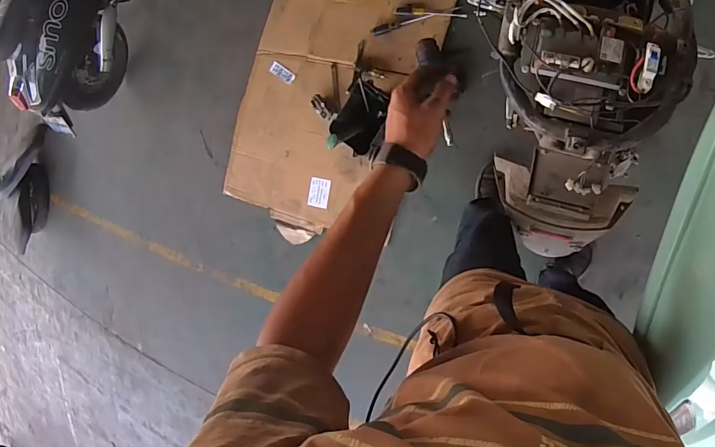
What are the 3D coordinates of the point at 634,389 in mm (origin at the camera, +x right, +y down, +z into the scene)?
(211, 134, 292)

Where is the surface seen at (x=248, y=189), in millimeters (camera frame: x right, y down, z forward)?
(-432, -131, 1746)

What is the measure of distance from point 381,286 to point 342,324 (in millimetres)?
1143

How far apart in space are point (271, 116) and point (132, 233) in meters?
1.037

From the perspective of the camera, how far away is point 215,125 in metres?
1.817

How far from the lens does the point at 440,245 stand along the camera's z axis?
1504 millimetres

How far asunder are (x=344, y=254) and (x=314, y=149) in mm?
1213

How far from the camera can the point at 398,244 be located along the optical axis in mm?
1501

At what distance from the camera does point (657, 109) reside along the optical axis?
60.5 centimetres

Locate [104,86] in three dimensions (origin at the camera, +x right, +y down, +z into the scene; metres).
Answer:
(-1.362, -0.684, 2.017)

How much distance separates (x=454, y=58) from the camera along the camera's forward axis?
143.4 centimetres

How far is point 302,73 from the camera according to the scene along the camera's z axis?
1.638 m

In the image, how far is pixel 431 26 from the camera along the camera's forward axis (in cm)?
143.0

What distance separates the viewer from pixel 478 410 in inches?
9.63

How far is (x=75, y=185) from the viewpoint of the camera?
2338 mm

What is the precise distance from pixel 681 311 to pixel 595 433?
32.4 centimetres
